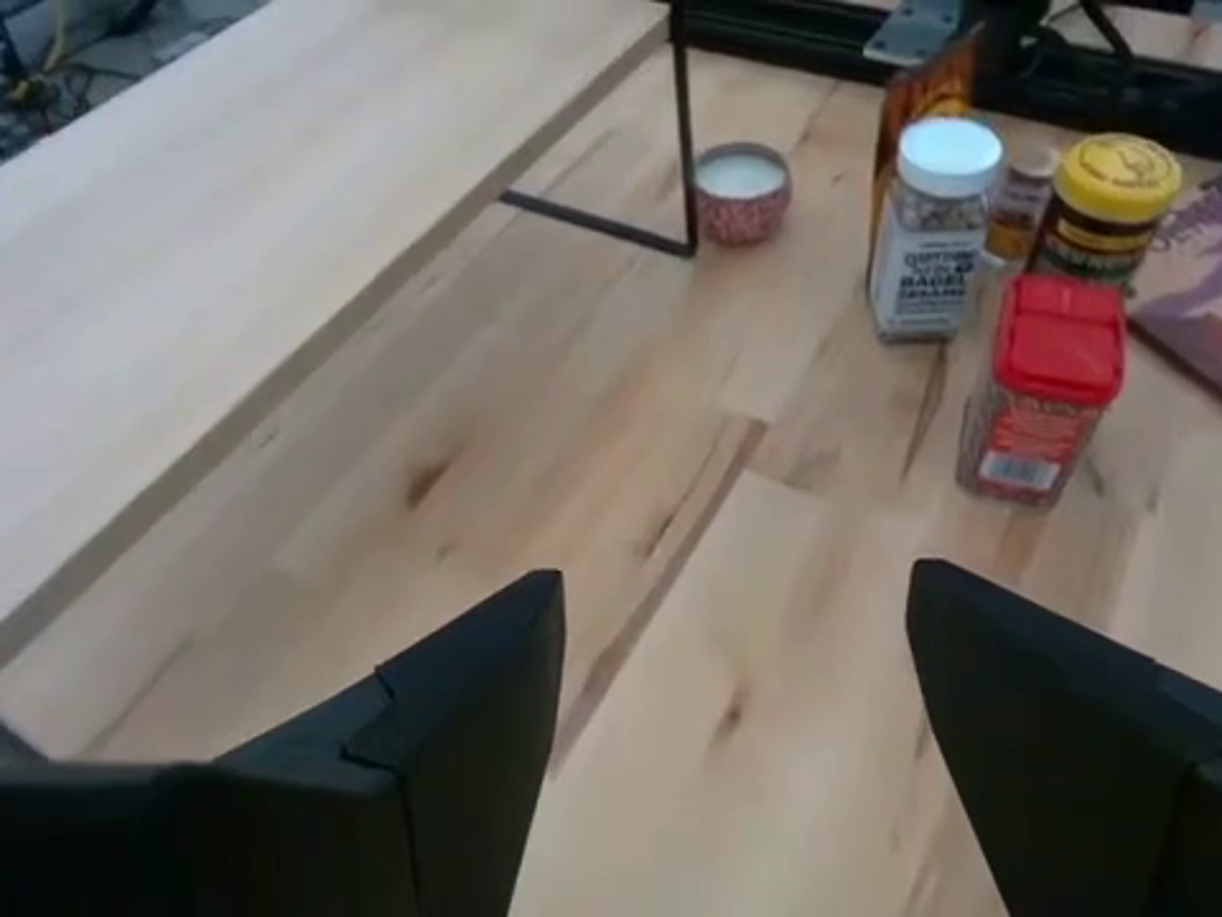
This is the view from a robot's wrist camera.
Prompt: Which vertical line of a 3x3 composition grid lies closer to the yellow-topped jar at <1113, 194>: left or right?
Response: right

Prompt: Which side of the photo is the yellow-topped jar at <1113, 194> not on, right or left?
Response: left

